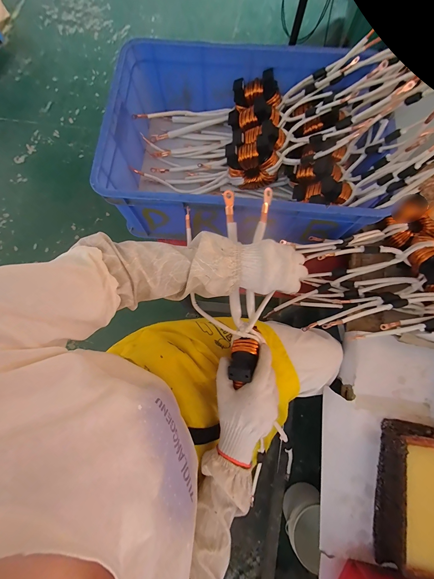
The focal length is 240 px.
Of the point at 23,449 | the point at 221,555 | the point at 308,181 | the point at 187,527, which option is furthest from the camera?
the point at 308,181

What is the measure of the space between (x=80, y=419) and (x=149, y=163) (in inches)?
28.15

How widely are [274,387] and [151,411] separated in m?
0.20

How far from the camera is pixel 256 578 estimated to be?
106.4 cm

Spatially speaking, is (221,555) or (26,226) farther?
(26,226)

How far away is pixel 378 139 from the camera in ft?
1.75

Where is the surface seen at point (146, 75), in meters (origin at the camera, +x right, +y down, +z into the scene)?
(-0.187, -0.568, 0.653)

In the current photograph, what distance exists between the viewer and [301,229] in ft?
1.87

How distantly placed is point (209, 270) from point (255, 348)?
0.16 metres

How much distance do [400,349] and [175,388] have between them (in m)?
0.46

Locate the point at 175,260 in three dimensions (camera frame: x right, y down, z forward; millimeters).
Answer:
(-58, -40, 345)

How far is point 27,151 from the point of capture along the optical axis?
1630 mm

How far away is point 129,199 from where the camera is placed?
19.86 inches

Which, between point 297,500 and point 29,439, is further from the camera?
point 297,500

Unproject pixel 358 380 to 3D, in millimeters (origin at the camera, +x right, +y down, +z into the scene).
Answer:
(291, 187, 503)

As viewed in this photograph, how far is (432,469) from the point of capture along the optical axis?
17.52 inches

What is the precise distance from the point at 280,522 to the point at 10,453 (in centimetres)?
129.7

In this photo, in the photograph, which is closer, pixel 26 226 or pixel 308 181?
pixel 308 181

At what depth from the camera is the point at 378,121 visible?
52.8cm

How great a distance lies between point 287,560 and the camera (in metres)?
1.15

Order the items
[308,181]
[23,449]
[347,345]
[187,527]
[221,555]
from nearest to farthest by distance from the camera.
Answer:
[23,449] < [187,527] < [221,555] < [347,345] < [308,181]

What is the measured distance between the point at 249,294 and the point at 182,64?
0.64 meters

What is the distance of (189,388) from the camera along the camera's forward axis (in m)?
0.43
